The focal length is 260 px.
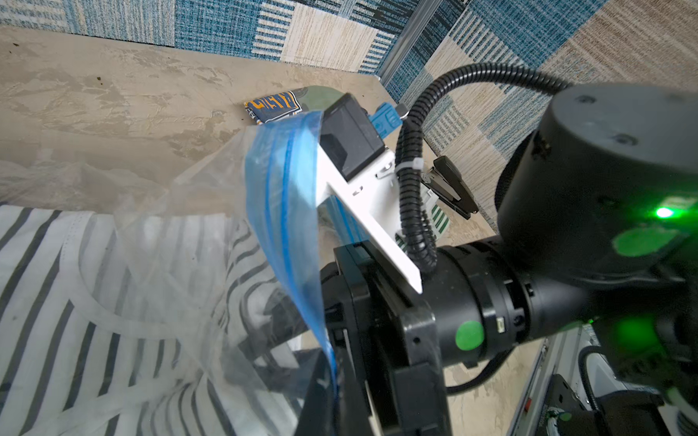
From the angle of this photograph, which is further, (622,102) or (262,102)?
(262,102)

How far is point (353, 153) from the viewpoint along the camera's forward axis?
0.117 meters

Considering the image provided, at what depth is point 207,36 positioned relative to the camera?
435mm

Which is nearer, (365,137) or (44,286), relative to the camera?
(365,137)

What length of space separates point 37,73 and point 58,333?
0.945ft

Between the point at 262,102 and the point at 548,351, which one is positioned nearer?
the point at 262,102

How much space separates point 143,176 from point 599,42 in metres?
0.753

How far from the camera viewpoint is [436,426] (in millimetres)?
111

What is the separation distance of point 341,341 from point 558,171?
0.113 metres

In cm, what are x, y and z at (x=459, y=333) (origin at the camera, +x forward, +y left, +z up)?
(12.4, -5.0, -5.0)

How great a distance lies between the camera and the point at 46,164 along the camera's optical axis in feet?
0.767

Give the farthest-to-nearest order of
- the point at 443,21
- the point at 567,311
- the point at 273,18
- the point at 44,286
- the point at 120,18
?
1. the point at 443,21
2. the point at 273,18
3. the point at 120,18
4. the point at 44,286
5. the point at 567,311

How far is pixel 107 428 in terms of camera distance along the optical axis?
17.2 cm

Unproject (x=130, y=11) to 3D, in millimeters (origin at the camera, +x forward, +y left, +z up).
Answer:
(347, 313, 278)

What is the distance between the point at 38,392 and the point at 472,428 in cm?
42.0

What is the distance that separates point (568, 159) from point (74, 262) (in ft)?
1.100

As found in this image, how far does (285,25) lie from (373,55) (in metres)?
0.281

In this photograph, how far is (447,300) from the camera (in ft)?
0.414

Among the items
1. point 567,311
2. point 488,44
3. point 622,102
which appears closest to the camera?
point 622,102

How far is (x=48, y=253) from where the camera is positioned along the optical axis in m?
0.200

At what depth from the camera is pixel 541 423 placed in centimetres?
39.9

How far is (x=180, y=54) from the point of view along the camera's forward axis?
0.400m

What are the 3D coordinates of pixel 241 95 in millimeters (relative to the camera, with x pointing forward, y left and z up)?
(427, 183, 194)
